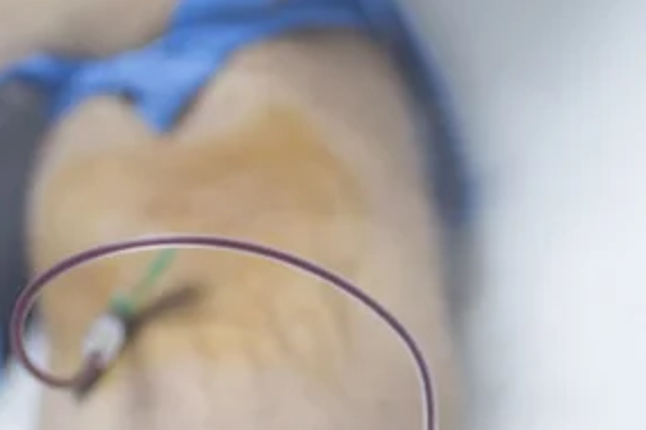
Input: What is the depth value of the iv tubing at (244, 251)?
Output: 0.52 meters or so.
